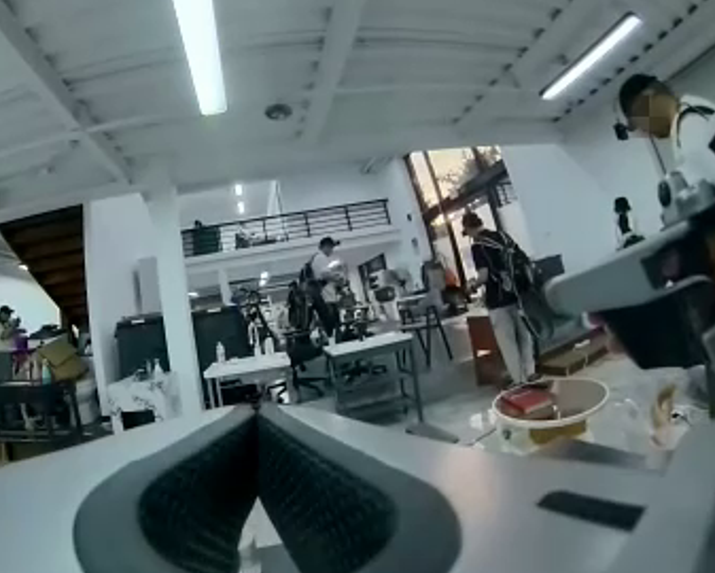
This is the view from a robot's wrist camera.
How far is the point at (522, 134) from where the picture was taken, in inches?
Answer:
168.0 inches
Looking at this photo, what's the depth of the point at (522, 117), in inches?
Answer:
158.8 inches
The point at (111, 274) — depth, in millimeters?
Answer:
2856 millimeters
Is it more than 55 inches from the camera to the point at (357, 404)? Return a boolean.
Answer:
true
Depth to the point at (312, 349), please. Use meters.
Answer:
3.205 meters
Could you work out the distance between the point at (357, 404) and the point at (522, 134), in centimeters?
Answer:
414.7 centimeters
